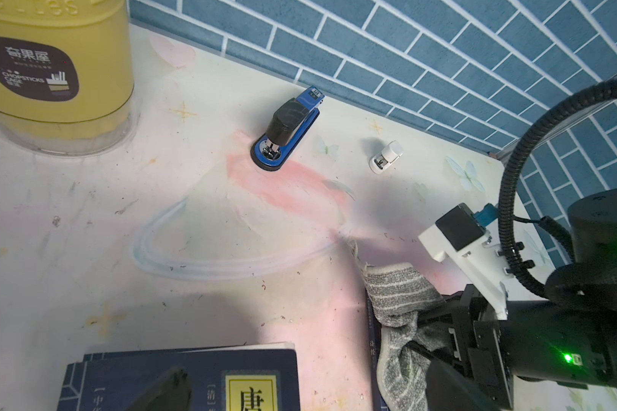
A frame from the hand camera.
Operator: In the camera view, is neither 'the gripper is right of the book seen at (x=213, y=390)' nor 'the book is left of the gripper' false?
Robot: yes
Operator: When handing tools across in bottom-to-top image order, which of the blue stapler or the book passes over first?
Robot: the book
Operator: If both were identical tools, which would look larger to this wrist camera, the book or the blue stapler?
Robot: the book
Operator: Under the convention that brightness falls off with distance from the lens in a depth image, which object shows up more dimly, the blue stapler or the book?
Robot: the blue stapler
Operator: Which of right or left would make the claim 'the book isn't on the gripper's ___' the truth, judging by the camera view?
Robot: right
